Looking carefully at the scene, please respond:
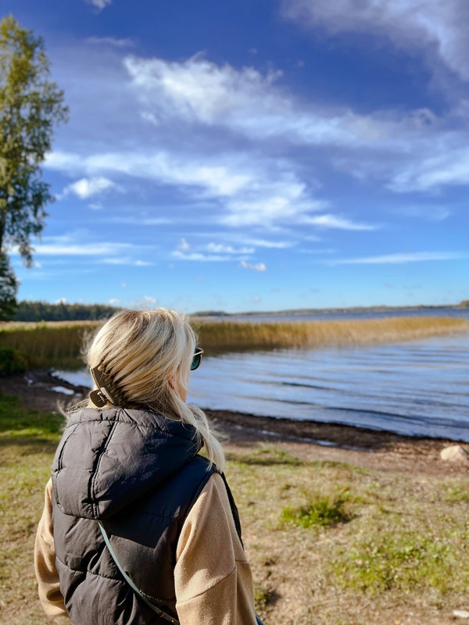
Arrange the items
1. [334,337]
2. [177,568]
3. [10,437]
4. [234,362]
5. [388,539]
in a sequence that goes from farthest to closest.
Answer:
[334,337]
[234,362]
[10,437]
[388,539]
[177,568]

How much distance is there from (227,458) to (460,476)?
11.4 ft

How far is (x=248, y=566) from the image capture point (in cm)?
132

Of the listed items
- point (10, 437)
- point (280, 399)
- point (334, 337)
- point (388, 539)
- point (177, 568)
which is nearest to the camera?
point (177, 568)

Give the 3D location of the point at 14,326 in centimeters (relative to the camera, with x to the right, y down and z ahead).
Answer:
(-1235, 81, 2697)

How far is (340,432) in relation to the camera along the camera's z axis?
1034cm

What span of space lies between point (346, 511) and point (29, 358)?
20.5 metres

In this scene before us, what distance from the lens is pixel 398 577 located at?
11.6 feet

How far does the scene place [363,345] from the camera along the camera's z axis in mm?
32656

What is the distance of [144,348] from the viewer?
1401 millimetres

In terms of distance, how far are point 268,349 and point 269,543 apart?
87.8 ft

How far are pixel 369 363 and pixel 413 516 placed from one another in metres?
18.0

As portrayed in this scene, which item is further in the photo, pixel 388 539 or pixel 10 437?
pixel 10 437

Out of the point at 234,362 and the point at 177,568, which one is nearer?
the point at 177,568

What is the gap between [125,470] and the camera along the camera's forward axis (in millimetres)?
1258

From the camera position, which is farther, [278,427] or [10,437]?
[278,427]

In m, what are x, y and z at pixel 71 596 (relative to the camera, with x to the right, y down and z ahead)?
(-0.50, 0.88, 1.49)

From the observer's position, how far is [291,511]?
4.74m

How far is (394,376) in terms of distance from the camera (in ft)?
58.2

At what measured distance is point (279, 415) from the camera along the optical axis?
12.3 metres

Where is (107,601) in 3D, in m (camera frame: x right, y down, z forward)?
(-0.36, 0.82, 1.37)

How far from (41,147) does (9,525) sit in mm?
17711

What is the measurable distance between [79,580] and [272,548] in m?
3.07
